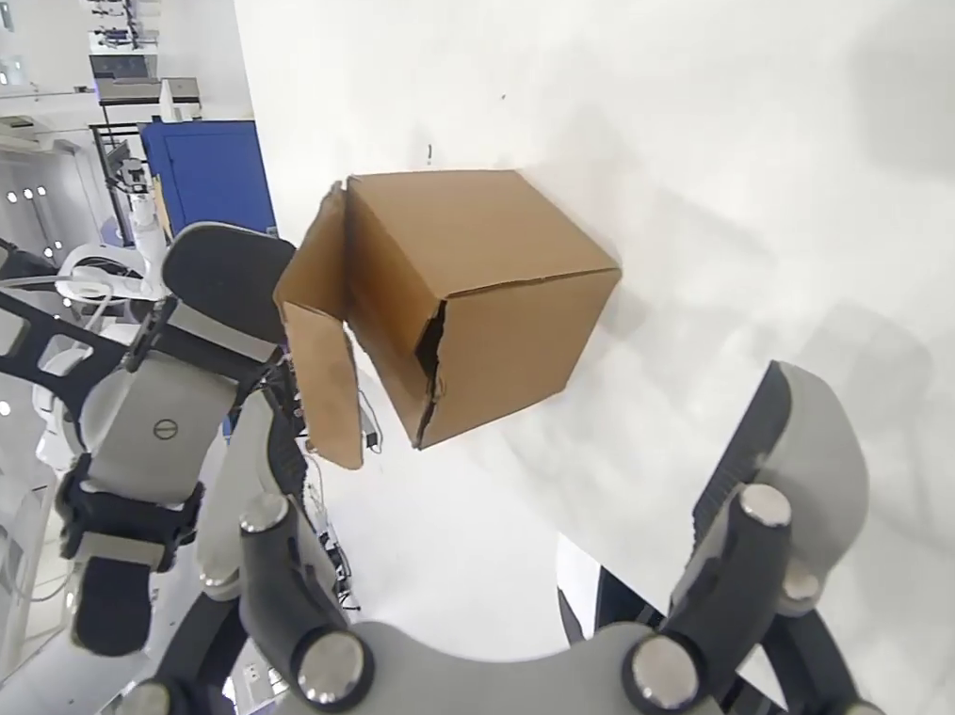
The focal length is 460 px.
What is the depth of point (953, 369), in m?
0.11
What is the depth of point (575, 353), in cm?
20.8
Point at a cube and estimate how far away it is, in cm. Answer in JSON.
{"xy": [478, 302], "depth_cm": 14.8}
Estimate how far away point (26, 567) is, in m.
4.01
